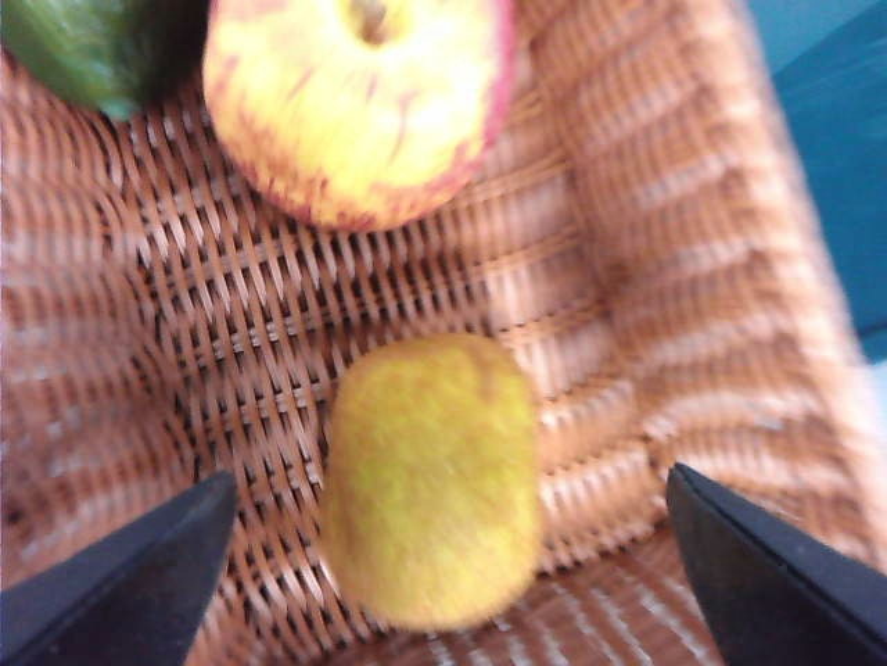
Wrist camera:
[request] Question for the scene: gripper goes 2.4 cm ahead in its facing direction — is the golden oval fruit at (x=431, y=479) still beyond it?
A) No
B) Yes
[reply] A
